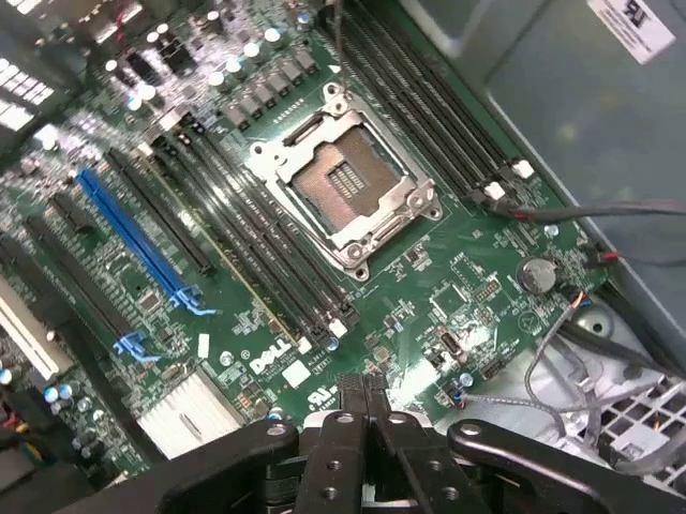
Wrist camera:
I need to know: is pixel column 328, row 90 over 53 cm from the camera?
No
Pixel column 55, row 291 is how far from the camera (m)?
Around 0.247 m
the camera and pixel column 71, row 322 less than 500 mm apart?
Yes
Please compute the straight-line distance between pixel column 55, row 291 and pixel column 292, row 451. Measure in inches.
Around 8.7 in
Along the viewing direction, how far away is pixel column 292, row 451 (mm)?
Around 96 mm
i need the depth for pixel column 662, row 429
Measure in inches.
Around 8.8 in
